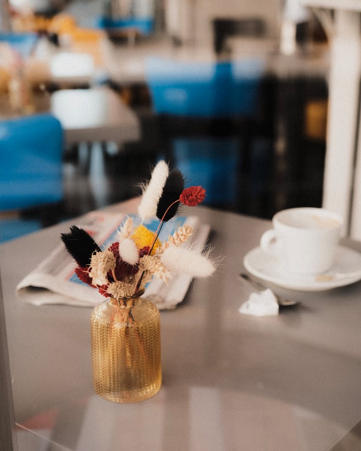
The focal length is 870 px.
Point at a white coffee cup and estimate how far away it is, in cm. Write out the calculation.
Pixel: (303, 239)
Opposite edges: (260, 244), (339, 235)
Apparent size = √((339 − 260)² + (244 − 235)²) = 80 px
Real size ≈ 10.8 cm
Depth = focal length × real size ÷ apparent size = 870 × 10.8 ÷ 80 = 117.5 cm
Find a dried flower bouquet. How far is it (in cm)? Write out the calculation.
Pixel: (142, 243)
Opposite edges: (89, 283), (204, 194)
Apparent size = √((204 − 89)² + (283 − 194)²) = 145 px
Real size ≈ 15.1 cm
Depth = focal length × real size ÷ apparent size = 870 × 15.1 ÷ 145 = 90.6 cm
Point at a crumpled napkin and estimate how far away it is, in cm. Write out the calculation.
Pixel: (260, 304)
Opposite edges: (238, 308), (277, 301)
Apparent size = √((277 − 238)² + (308 − 301)²) = 40 px
Real size ≈ 5.1 cm
Depth = focal length × real size ÷ apparent size = 870 × 5.1 ÷ 40 = 110.9 cm
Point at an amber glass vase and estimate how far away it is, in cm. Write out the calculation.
Pixel: (126, 350)
Opposite edges: (125, 299), (127, 402)
Apparent size = √((127 − 125)² + (402 − 299)²) = 103 px
Real size ≈ 11.1 cm
Depth = focal length × real size ÷ apparent size = 870 × 11.1 ÷ 103 = 93.8 cm
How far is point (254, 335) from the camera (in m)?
1.066
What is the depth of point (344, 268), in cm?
121.1
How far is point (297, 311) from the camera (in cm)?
111.8
